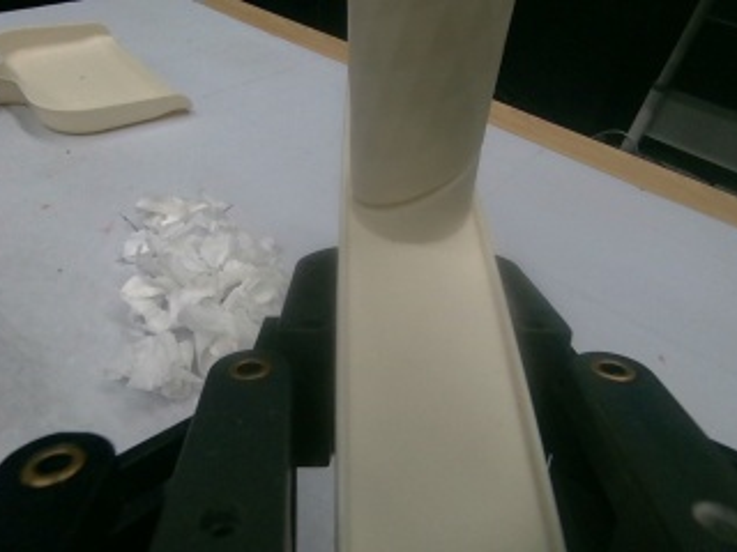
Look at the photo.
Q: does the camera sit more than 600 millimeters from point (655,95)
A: Yep.
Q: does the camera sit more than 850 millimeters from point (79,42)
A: Nope.
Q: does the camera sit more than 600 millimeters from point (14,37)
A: Nope.
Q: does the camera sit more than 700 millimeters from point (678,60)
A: Yep.
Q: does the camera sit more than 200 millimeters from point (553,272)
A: Yep.
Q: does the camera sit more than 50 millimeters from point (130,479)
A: Yep.
